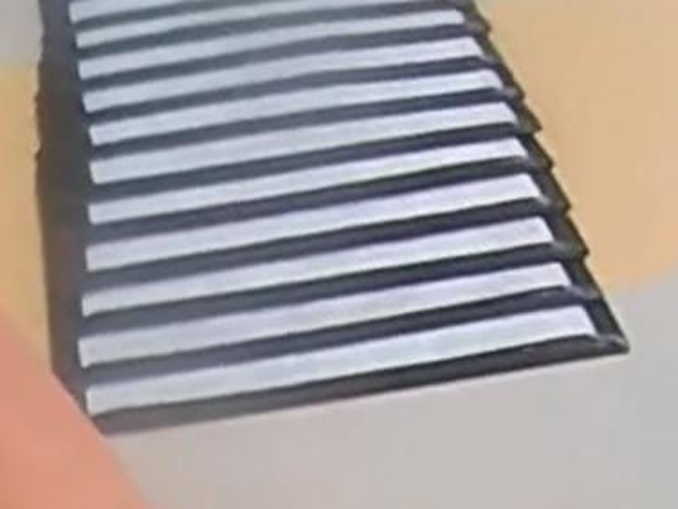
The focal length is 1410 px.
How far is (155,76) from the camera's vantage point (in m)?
0.530

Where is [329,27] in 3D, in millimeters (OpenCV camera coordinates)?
(-4, -88, 545)

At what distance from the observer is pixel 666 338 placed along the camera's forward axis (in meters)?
0.433

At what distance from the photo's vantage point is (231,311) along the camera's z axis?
1.437 feet

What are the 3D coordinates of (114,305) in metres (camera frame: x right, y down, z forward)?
(-0.071, 0.016, 0.443)

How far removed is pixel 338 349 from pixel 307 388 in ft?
0.060

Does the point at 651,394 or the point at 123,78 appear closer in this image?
the point at 651,394

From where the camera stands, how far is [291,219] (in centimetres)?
46.9

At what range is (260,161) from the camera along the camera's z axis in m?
0.487

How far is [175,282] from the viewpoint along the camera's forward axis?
44.6 cm

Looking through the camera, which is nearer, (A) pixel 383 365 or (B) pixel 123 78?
(A) pixel 383 365

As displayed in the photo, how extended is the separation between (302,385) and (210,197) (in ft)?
0.297

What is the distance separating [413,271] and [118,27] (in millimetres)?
182

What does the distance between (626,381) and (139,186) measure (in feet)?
0.574

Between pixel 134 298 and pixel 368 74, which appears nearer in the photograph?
pixel 134 298

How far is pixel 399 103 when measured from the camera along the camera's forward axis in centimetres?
51.3

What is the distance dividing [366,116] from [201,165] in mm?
64

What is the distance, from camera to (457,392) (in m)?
0.421

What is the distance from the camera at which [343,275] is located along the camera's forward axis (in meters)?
0.454

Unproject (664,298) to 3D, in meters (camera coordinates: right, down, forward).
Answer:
(0.101, 0.013, 0.451)

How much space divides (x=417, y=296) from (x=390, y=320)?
0.047 feet
